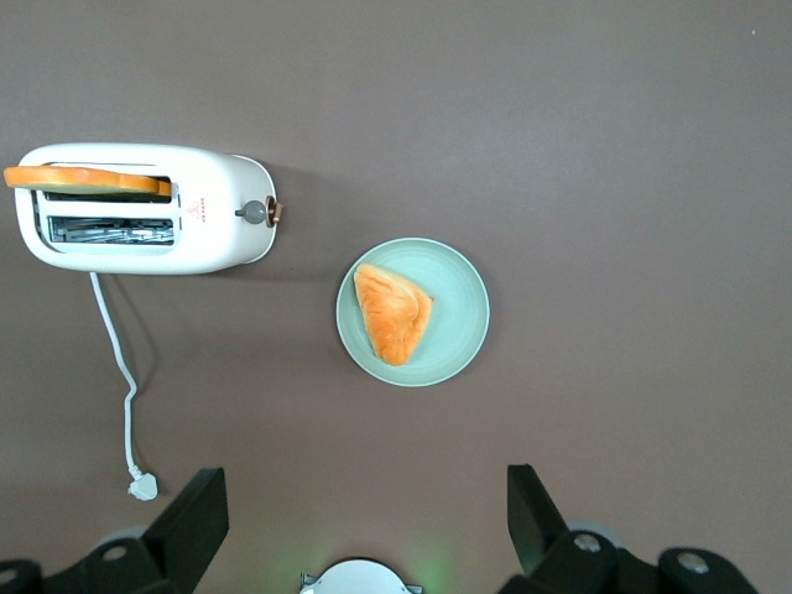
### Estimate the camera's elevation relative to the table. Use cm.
62.7

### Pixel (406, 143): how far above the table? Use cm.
0.0

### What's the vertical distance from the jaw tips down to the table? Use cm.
48.5

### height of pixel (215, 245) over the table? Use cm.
15.7

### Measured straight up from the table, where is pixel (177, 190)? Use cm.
15.9

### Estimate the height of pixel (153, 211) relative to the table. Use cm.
15.5

